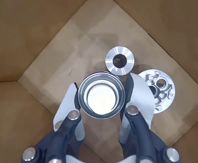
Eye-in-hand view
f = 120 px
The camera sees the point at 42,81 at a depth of 0.228 m.
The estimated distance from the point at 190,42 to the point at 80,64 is 0.165 m.
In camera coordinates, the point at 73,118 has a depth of 0.087 m.
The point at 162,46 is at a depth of 0.201 m.
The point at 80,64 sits 0.220 m from the camera.
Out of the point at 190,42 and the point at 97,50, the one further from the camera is the point at 97,50.
